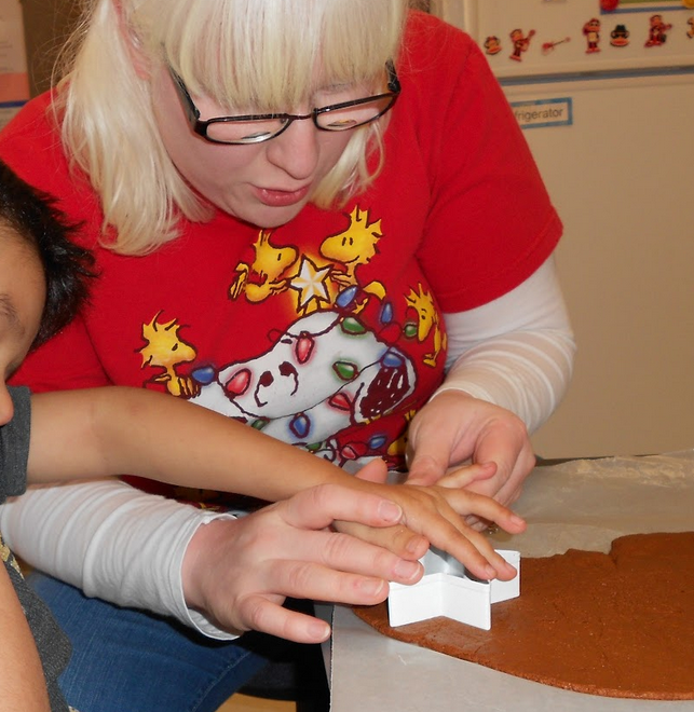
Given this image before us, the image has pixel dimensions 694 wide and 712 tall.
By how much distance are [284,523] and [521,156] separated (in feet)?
1.83

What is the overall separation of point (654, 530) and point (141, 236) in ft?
1.85

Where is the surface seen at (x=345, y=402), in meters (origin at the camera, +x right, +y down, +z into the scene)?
(0.00, 0.05, 1.03)

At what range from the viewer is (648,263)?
2.31 m

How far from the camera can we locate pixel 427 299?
41.8 inches

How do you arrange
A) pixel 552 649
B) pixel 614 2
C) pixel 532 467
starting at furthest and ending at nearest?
1. pixel 614 2
2. pixel 532 467
3. pixel 552 649

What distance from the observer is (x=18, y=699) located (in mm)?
536

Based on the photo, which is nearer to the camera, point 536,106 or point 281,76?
point 281,76

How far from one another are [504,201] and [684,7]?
1.42 meters

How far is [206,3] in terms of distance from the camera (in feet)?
2.32

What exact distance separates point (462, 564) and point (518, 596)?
49 millimetres

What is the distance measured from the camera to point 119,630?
91 centimetres

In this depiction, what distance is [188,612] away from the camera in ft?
2.53

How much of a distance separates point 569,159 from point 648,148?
0.63 feet

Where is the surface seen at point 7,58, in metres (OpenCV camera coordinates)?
(-0.80, -0.70, 2.20)

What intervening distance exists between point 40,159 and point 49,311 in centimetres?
16

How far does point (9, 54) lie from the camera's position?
7.20 ft

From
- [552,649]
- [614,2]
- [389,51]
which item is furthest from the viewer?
[614,2]

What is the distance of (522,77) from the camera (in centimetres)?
221

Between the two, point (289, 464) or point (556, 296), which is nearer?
point (289, 464)

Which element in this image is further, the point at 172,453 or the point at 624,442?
the point at 624,442

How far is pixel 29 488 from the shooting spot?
95 centimetres

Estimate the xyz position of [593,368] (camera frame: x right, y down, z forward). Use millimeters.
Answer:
(623, 31, 2375)
